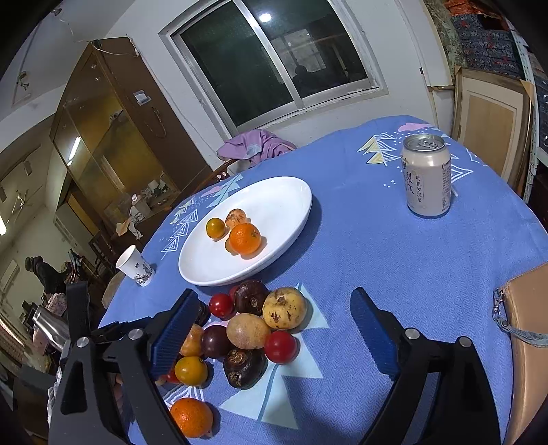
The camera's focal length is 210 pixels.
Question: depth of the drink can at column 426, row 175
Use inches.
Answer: 7.0 in.

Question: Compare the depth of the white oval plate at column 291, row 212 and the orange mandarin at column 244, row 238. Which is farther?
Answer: The white oval plate.

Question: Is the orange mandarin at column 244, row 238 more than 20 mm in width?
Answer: Yes.

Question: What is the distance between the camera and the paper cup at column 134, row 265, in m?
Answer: 0.395 m.

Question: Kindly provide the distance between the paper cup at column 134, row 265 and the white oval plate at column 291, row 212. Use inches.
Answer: 14.3 in.

